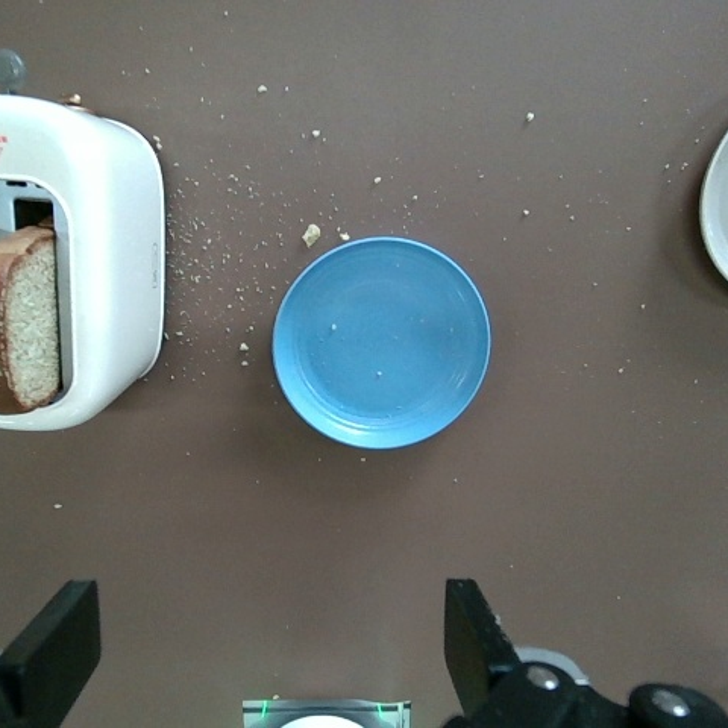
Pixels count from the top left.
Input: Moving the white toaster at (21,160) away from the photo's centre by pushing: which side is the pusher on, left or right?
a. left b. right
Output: b
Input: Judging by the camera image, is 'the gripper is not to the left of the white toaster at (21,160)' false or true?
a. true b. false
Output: a
